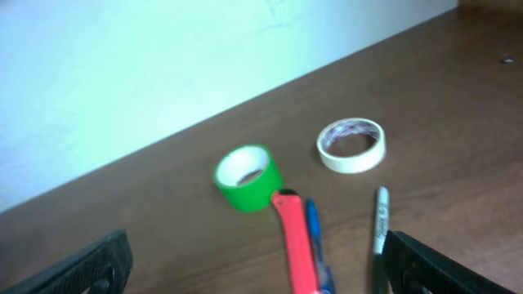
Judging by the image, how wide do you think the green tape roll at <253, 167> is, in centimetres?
Just about 8.0 cm.
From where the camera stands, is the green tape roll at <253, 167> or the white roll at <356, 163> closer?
That would be the white roll.
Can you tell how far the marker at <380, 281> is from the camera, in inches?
Around 9.5 in.
